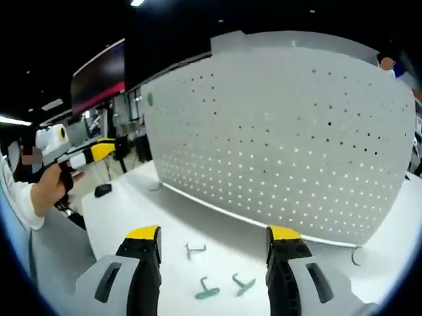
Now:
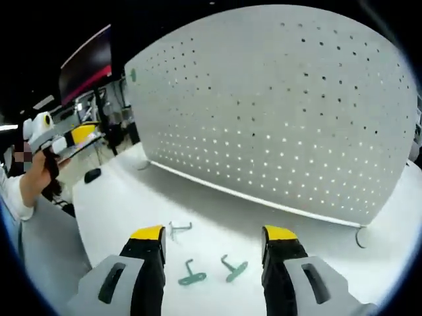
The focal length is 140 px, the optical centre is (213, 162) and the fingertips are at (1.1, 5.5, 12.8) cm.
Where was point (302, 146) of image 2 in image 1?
[309, 171]
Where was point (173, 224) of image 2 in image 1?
[189, 246]
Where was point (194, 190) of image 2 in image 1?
[207, 215]
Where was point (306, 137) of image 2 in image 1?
[312, 162]
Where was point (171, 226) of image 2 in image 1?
[187, 248]
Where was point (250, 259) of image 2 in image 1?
[258, 277]
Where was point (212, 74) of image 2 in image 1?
[227, 105]
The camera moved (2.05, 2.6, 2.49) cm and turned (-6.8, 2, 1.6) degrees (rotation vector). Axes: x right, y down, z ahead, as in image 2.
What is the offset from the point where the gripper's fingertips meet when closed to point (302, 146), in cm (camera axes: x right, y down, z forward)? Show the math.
Same point in image 1: (309, 171)
Lens distortion: too large to triangulate
Depth ~ 17.7 cm
Right of the camera ~ 13.4 cm
Down from the camera ~ -2.4 cm
From the fingertips = (right, down, depth) - fingertips = (13.4, -2.4, 17.7) - (1.1, 5.5, 12.8) = (12.3, -7.9, 4.9) cm
Between the fingers? no
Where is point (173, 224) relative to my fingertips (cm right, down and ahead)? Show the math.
Same point in image 1: (189, 246)
Lens distortion: large, but it mostly cancels out here
Without the rotation = (189, 246) rotated by (6.8, -2, -1.6) degrees = (188, 226)
Parallax in x = 188 - 173 = 15 px
Pixels from centre = 188 - 213 = -25 px
Depth = (focal length * move right - pixels from centre * move ahead) / parallax = (140 * 2.05 - (-25) * 2.49) / 15 = (287 - (-62.25)) / 15 = 349.25 / 15 = 23.3 cm
Right of the camera ~ -7.5 cm
Down from the camera ~ 11.6 cm
From the fingertips = (right, down, depth) - fingertips = (-7.5, 11.6, 23.3) - (1.1, 5.5, 12.8) = (-8.6, 6.1, 10.5) cm
Between the fingers? no
